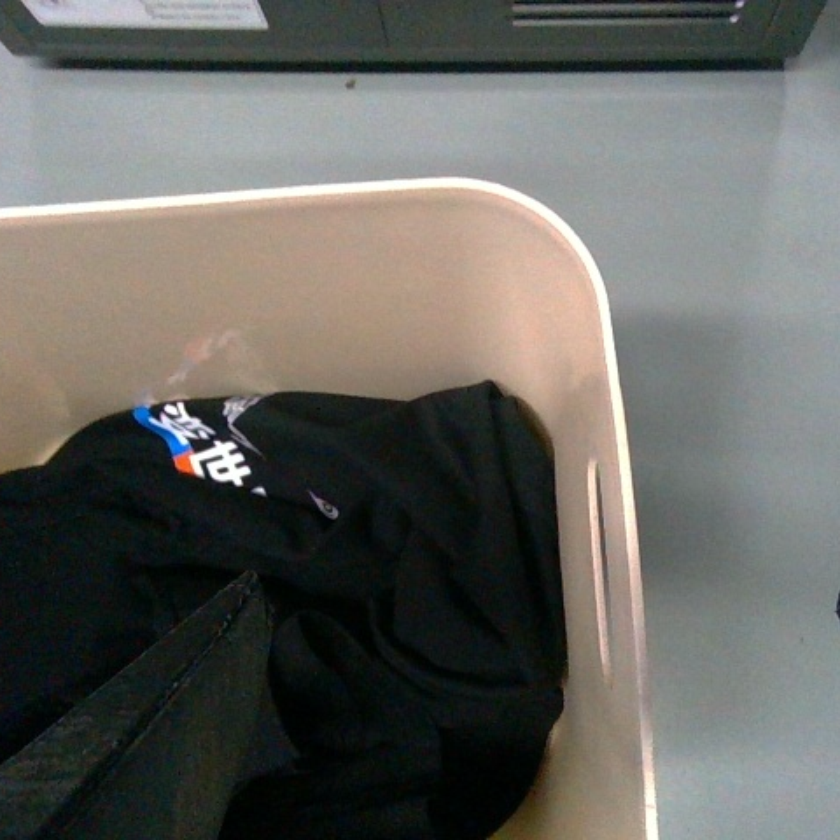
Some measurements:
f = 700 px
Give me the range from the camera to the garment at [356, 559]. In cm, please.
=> About 37.7 centimeters.
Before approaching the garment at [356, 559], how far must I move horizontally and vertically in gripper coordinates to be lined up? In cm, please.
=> Left 7.5 centimeters, down 18.0 centimeters.
